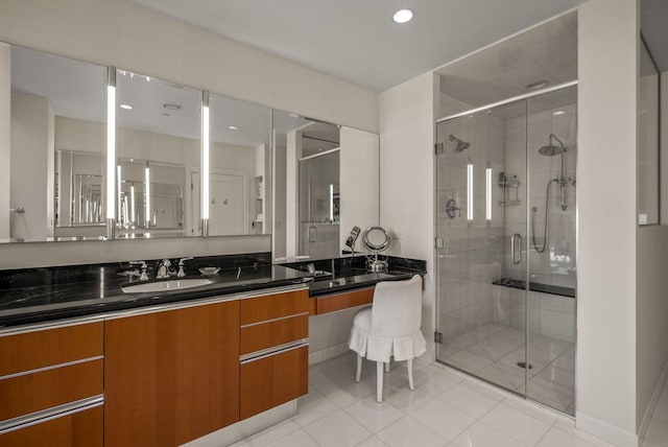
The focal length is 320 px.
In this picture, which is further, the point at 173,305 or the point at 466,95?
the point at 466,95

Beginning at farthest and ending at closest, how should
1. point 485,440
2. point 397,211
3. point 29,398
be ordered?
point 397,211 > point 485,440 > point 29,398

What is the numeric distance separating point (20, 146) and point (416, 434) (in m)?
2.86

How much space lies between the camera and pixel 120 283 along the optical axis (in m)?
1.87

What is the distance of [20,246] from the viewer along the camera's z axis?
1.78 meters

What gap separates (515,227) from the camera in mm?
2580

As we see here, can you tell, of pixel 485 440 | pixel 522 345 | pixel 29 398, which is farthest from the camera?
pixel 522 345

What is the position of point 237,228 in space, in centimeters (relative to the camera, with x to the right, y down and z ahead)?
(-77, 4, 254)

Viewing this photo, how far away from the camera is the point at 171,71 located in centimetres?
219

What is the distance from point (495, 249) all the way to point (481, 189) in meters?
0.54

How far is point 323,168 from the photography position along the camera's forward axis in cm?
305

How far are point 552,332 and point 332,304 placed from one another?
5.54 feet

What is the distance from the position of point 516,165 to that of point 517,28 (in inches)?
39.1

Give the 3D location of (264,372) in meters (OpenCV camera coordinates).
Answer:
(-0.43, 0.92, 1.96)

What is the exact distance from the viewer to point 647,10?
212cm

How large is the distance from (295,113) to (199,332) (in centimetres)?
193

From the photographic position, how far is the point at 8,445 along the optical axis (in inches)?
49.7

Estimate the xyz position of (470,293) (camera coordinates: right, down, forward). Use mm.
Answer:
(1307, 676, 3045)

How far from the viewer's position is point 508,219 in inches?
103

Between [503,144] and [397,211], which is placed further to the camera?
[397,211]

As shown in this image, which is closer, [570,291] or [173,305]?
[173,305]

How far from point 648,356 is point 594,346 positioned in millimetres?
512

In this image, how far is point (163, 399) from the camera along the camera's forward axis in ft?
5.29
